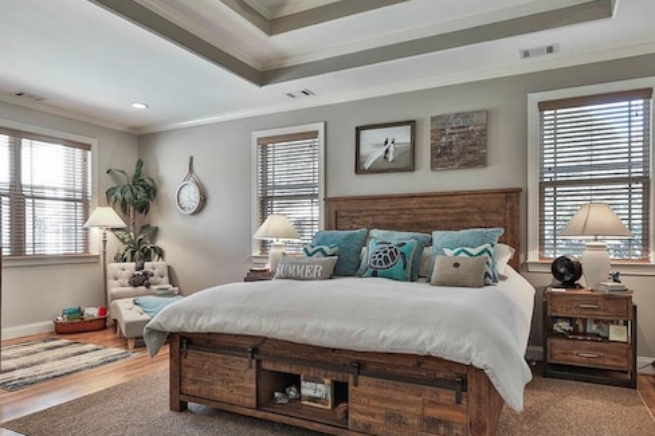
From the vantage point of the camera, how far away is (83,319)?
4.95 meters

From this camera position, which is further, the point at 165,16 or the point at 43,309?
the point at 43,309

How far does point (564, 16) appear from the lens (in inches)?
117

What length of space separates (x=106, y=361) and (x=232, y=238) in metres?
1.99

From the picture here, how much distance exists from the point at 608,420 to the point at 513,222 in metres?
1.76

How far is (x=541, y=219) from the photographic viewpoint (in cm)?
353

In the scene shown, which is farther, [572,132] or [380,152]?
[380,152]

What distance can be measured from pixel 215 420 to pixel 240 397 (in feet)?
0.80

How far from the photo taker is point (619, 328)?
2805 millimetres

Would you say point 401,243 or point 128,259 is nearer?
point 401,243

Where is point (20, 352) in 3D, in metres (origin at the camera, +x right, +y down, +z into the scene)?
(-2.90, 1.29, 4.11)

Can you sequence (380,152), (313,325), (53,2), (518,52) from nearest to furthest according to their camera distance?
(313,325) < (53,2) < (518,52) < (380,152)

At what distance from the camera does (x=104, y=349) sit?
4.18 meters

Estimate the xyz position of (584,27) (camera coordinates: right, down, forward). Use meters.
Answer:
(1.89, -1.40, 2.96)

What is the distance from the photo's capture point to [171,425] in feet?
7.86

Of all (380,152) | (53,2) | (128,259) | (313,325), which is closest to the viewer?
(313,325)

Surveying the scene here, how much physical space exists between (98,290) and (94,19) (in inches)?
147

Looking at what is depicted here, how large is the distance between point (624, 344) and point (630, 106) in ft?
6.30

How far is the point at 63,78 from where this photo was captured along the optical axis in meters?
4.24

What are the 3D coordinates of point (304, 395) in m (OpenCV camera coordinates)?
(-0.13, 1.02, 2.32)

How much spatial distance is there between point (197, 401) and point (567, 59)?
3.89 metres

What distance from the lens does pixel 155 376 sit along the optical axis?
3309mm

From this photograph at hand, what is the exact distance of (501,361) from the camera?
165 cm
